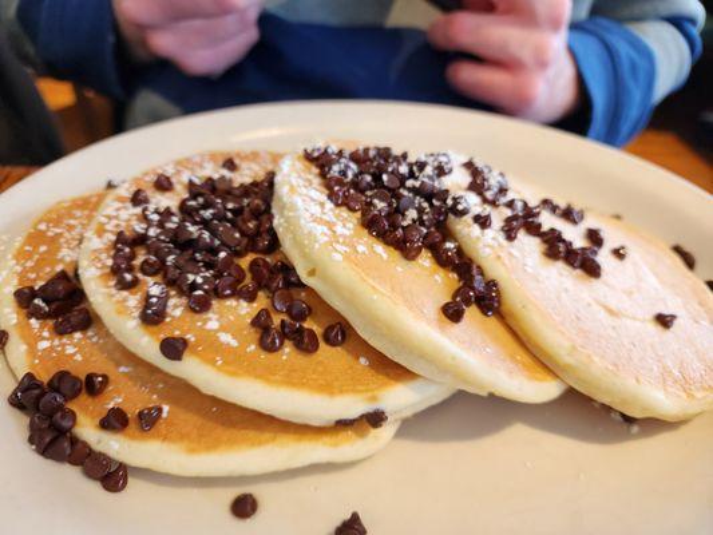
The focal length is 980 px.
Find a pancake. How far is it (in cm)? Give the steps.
Pixel: (229, 318)
Opposite edges: (98, 214), (400, 417)
Size in the image = √((400 - 98)² + (417 - 214)²) = 364 px
True size ≈ 11.0 cm
Distance from the camera = focal length · true size / size in the image = 980 · 11.0 / 364 = 29.6 cm
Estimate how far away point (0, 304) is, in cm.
31.9
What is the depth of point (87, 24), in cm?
42.6
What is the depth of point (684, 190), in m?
0.401
